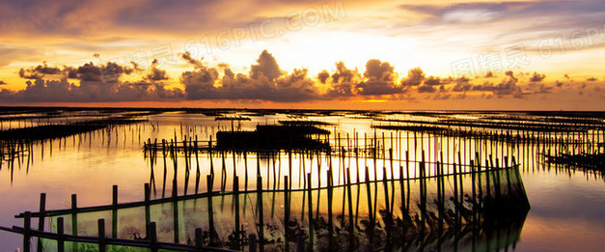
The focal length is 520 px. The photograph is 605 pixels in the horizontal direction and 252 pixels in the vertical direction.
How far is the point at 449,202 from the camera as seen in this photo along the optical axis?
1653cm

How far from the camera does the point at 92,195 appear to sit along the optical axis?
68.9 ft

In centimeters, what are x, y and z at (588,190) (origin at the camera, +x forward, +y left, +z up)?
(2511, -1257, -288)

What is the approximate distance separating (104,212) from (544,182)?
23.6m

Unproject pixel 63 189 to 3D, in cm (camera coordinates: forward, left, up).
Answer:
(2212, 1078, -289)

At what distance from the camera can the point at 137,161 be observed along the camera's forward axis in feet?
106

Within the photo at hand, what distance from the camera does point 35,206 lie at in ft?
62.2

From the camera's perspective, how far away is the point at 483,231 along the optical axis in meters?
16.5

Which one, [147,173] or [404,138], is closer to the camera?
[147,173]

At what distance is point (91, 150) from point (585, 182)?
32.1 meters

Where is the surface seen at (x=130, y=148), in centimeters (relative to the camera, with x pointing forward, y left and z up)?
(4092, 1412, -185)

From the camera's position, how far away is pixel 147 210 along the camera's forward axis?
10443 mm

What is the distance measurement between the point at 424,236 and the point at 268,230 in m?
5.06

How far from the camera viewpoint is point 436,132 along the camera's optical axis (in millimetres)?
54833

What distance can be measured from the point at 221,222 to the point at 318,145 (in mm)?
22558

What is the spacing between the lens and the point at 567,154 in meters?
37.2

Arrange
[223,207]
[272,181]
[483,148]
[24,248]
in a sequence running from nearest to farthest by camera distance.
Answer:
[24,248], [223,207], [272,181], [483,148]

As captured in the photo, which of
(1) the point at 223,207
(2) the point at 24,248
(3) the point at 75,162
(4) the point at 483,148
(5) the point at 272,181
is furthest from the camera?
(4) the point at 483,148

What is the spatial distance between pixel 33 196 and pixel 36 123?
61.6m

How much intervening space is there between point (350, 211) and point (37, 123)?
7454cm

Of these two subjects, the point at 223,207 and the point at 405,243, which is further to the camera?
the point at 405,243

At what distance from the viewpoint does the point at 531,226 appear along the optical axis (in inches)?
702

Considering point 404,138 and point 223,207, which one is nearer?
point 223,207
